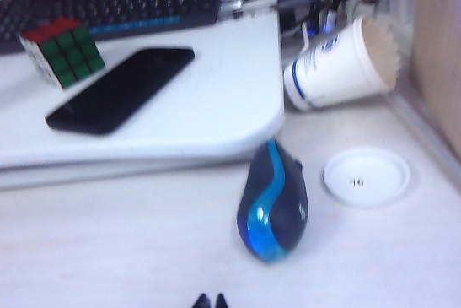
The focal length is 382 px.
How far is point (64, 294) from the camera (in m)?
0.287
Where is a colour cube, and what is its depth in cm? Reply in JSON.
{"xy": [61, 52], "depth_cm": 42.1}
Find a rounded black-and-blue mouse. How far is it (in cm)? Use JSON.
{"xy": [272, 201], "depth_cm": 25.0}
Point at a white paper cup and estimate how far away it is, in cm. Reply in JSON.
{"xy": [342, 64], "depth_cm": 34.5}
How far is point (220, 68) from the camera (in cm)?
40.3
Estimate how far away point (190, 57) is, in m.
0.426
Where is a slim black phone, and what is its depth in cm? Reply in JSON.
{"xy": [121, 89], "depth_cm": 38.4}
